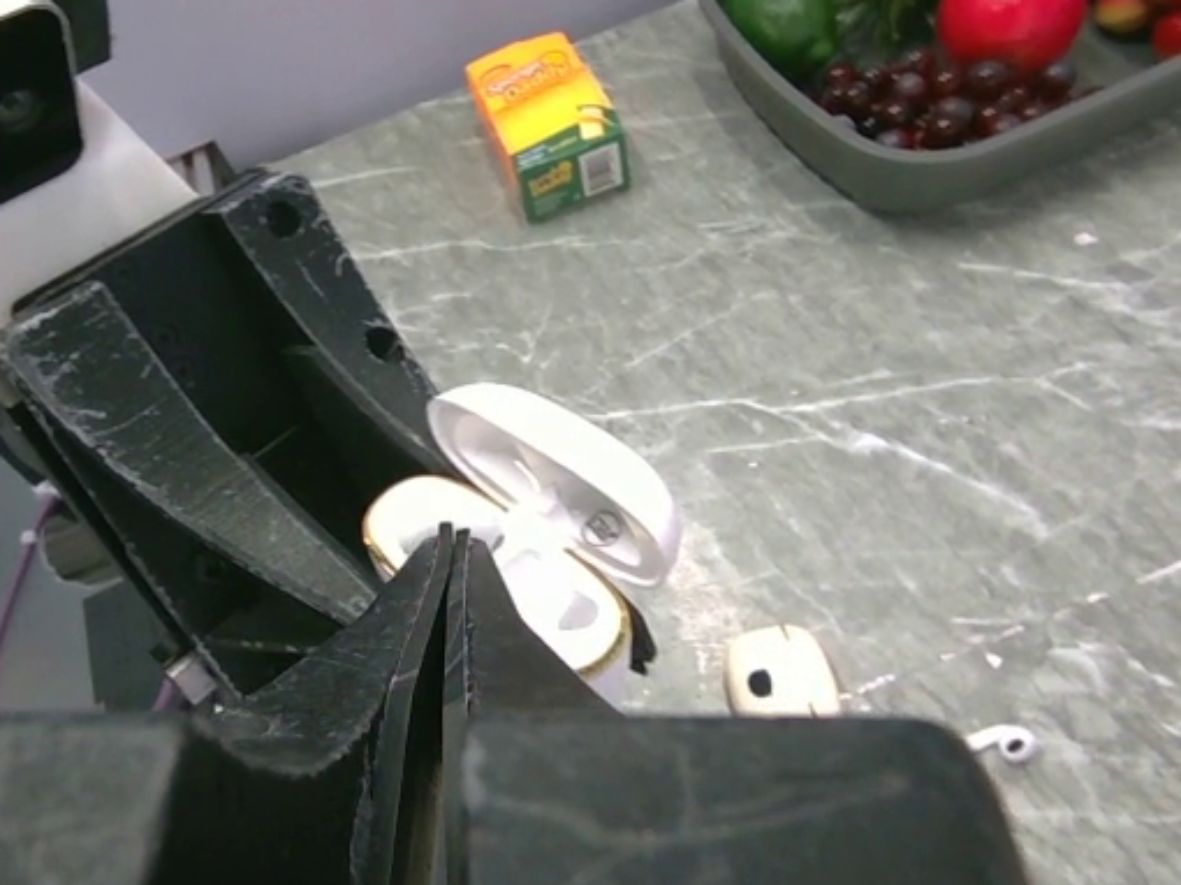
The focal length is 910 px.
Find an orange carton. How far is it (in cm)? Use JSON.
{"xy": [547, 114], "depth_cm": 57.9}
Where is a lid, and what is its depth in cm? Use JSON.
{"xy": [538, 457], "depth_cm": 15.7}
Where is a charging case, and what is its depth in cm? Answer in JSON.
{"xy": [573, 510], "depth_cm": 16.3}
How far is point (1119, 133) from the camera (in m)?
0.519
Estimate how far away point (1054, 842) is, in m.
0.365
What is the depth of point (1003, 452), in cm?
45.2
